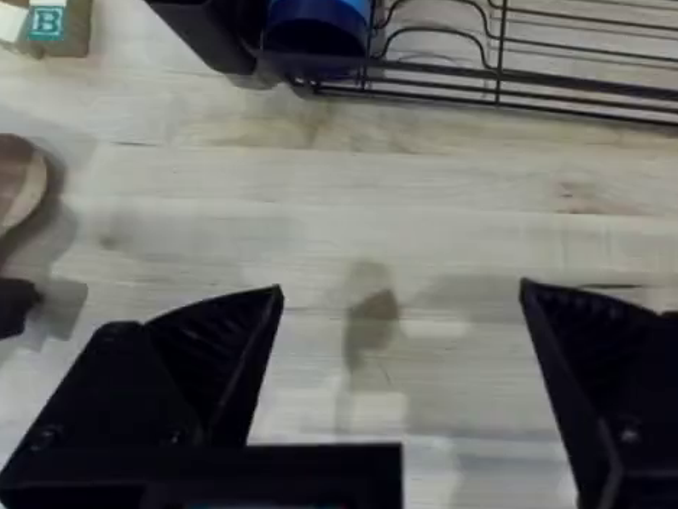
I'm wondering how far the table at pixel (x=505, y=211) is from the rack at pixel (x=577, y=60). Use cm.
14.9 cm
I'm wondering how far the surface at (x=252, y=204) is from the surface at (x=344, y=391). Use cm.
17.1 cm
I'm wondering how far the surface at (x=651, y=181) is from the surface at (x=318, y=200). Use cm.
27.8 cm
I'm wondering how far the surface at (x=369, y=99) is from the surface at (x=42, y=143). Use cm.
28.1 cm
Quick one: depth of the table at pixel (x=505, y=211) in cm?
42.6 cm
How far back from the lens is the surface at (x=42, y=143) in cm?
47.7 cm
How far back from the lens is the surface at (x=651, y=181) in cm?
41.5 cm
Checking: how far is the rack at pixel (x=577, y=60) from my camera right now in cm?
43.5 cm
